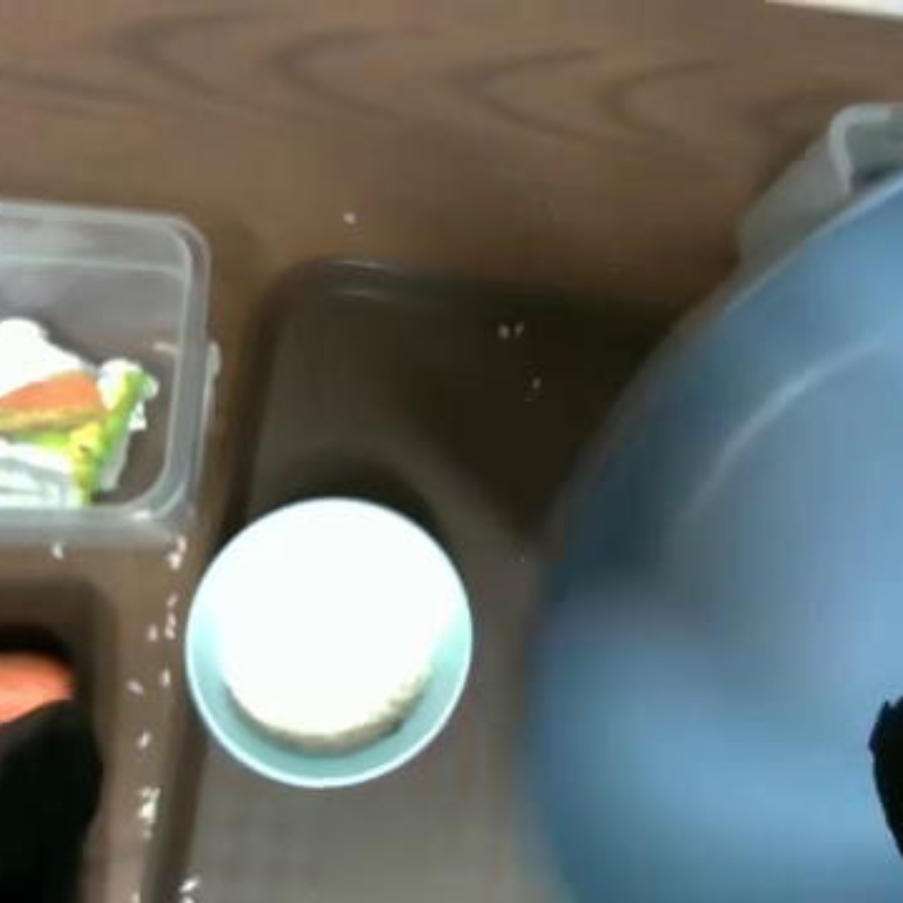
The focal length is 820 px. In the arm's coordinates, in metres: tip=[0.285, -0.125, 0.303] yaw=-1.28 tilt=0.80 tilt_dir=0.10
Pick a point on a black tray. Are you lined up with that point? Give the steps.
Black tray: at (430, 385)
Going straight down, the gripper lands at: (362, 731)
Offset right in the picture ≈ 0.027 m
Offset up in the picture ≈ 0.177 m
Picture right, in the arm's axes = (cos(yaw), sin(yaw)) = (cos(-1.28), sin(-1.28)) = (0.287, -0.958)
Picture up, in the arm's axes = (-sin(yaw), cos(yaw)) = (0.958, 0.287)
Move = offset right * picture right + offset up * picture up = 0.027 * (0.287, -0.958) + 0.177 * (0.958, 0.287) = (0.177, 0.025) m
New position = tip + move = (0.285, -0.125) + (0.177, 0.025) = (0.462, -0.100) m
Length of the move = sqrt(0.177^2 + 0.025^2) = 0.179 m
Lined up (within 0.02 m)? 0.179 >= 0.02, so no
